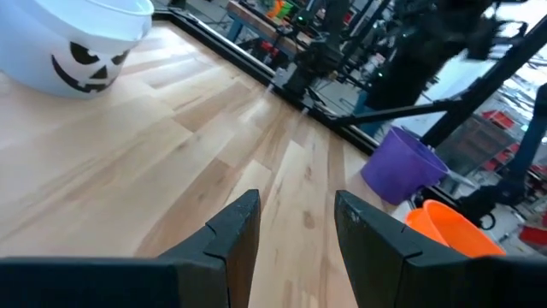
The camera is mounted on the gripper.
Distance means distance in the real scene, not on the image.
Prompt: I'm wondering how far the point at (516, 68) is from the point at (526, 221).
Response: 184.9in

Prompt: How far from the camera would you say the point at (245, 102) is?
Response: 22.5in

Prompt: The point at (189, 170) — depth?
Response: 12.8in

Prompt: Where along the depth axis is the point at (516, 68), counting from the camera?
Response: 23.4in

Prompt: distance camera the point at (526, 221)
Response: 155.4in

